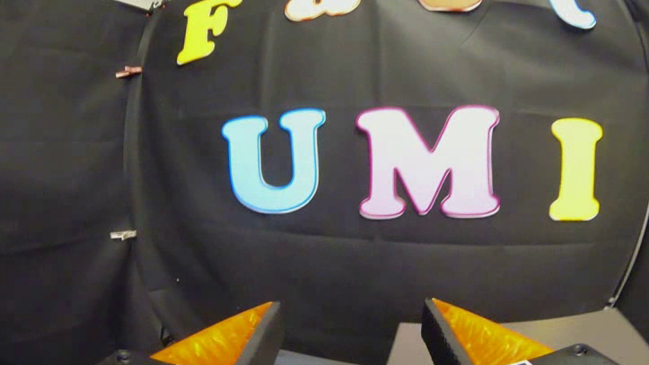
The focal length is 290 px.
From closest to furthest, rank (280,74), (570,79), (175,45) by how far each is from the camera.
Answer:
(570,79)
(280,74)
(175,45)

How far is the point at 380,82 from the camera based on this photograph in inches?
28.32

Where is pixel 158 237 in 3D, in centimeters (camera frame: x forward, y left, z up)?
(103.1, 67.3, -24.8)

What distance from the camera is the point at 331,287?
79.2 cm

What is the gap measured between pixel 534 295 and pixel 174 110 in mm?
1362

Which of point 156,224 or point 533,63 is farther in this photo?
point 156,224

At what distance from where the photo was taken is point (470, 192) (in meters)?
0.656

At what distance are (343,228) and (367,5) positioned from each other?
0.746 m

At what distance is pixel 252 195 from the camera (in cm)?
86.6

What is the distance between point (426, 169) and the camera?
2.274 feet

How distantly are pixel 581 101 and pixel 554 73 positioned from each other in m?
0.113

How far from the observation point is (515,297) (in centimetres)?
61.4

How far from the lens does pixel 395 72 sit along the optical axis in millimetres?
704

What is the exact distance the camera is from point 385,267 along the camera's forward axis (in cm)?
73.8

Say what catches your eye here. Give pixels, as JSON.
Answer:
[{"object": "pale tabletop", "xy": [604, 339]}]

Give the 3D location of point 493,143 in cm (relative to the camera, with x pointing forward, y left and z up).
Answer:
(62.8, -40.8, 11.2)

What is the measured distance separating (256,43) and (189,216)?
2.330 ft

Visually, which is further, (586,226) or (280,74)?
(280,74)
